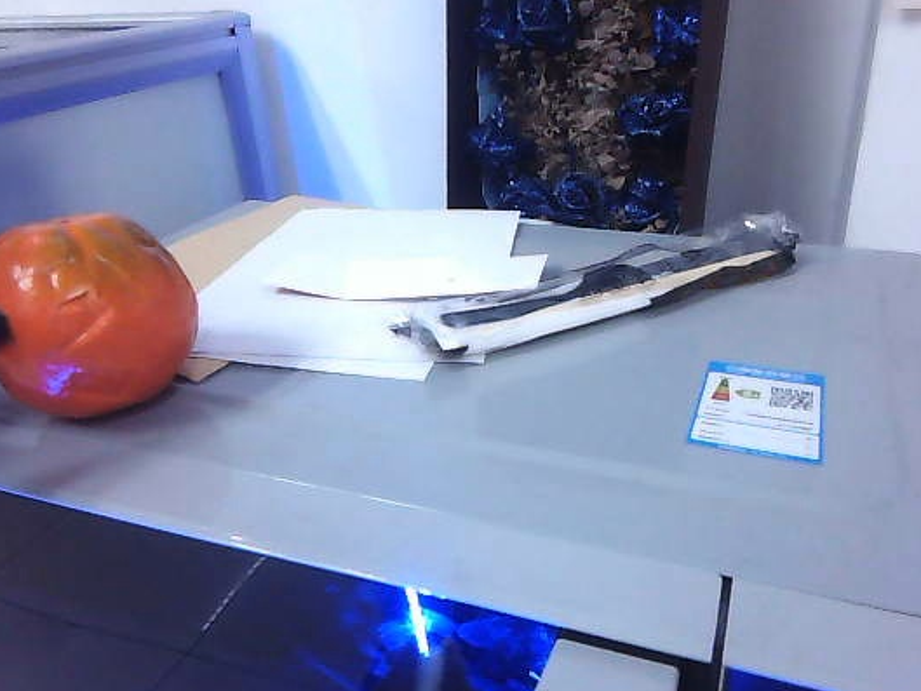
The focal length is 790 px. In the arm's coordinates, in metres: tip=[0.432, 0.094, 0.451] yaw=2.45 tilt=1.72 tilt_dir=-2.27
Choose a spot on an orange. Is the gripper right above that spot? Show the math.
Orange: at (86, 312)
Going straight down, the gripper lands: below the picture
Error right in the picture ~ -0.138 m
Error up in the picture ~ 0.179 m
Picture right, in the arm's axes = (cos(yaw), sin(yaw)) = (cos(2.45), sin(2.45)) = (-0.770, 0.638)
Picture up, in the arm's axes = (-sin(yaw), cos(yaw)) = (-0.638, -0.770)
Move = error right * picture right + error up * picture up = -0.138 * (-0.770, 0.638) + 0.179 * (-0.638, -0.770) = (-0.008, -0.226) m
New position = tip + move = (0.432, 0.094) + (-0.008, -0.226) = (0.424, -0.132) m
Distance to move = sqrt((-0.008)**2 + (-0.226)**2) = 0.226 m
Lined up (within 0.02 m)? 0.226 >= 0.02, so no
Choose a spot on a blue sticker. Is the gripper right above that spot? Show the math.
Blue sticker: at (758, 411)
Going straight down, the gripper lands: below the picture
Error right in the picture ~ 0.098 m
Error up in the picture ~ 0.192 m
Picture right, in the arm's axes = (cos(yaw), sin(yaw)) = (cos(2.45), sin(2.45)) = (-0.770, 0.638)
Picture up, in the arm's axes = (-sin(yaw), cos(yaw)) = (-0.638, -0.770)
Move = error right * picture right + error up * picture up = 0.098 * (-0.770, 0.638) + 0.192 * (-0.638, -0.770) = (-0.198, -0.085) m
New position = tip + move = (0.432, 0.094) + (-0.198, -0.085) = (0.234, 0.009) m
Distance to move = sqrt((-0.198)**2 + (-0.085)**2) = 0.215 m
Lined up (within 0.02 m)? 0.215 >= 0.02, so no
